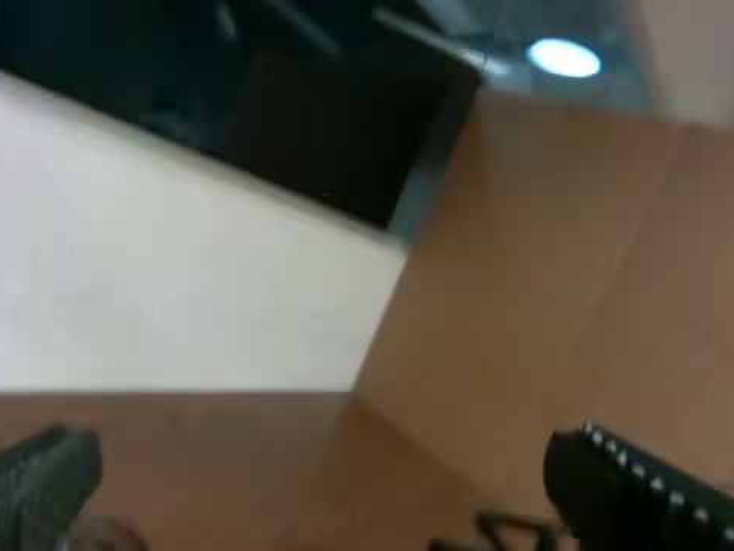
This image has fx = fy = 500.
[request] please estimate depth for the point at 17,245
(in cm) Number only.
[reply] 55.8
[request] Camera distance of the point at 318,316? (in cm) Number only.
[reply] 103.3
[request] So how far away from us is the point at 109,228 in this picture? (in cm) Number only.
[reply] 63.5
